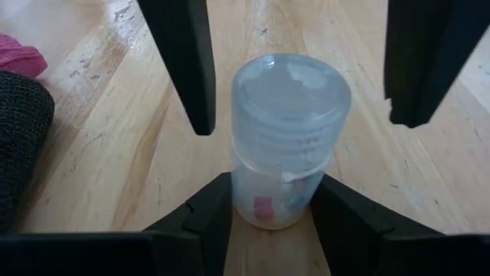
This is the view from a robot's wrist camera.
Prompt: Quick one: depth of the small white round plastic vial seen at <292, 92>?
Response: 2.6 in

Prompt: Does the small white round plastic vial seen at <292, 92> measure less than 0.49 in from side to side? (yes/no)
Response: No

